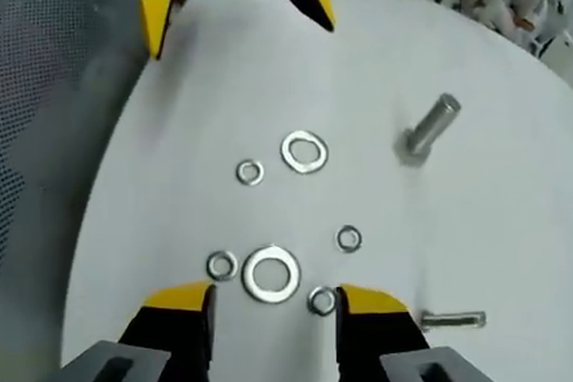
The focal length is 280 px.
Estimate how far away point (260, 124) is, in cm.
20.9
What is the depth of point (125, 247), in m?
0.156
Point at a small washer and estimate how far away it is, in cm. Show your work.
Pixel: (221, 264)
Edge pixels: (205, 266), (238, 266)
Apparent size = 238 − 205 = 33 px
Physical size ≈ 2.0 cm
Distance from the camera = focal length × physical size / apparent size = 280 × 2.0 / 33 = 17.0 cm
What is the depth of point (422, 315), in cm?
14.5
